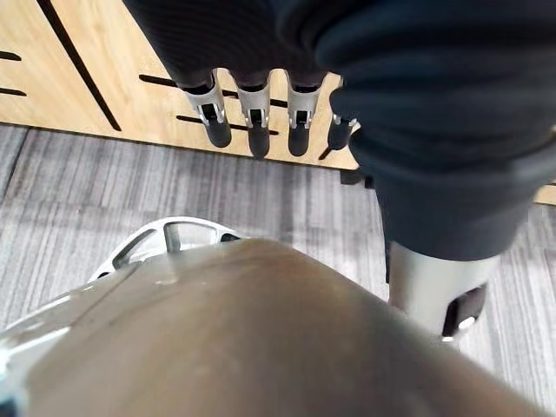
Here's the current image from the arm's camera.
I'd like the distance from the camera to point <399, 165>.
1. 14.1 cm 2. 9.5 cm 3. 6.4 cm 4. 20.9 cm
3
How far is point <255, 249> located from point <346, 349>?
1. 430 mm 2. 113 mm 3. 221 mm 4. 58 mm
4
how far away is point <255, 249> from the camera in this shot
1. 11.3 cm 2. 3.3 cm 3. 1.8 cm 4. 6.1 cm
1
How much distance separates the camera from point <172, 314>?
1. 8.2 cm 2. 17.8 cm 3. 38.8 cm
1
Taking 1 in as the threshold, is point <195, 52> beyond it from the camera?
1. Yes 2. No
1
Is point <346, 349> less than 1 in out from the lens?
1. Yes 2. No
2
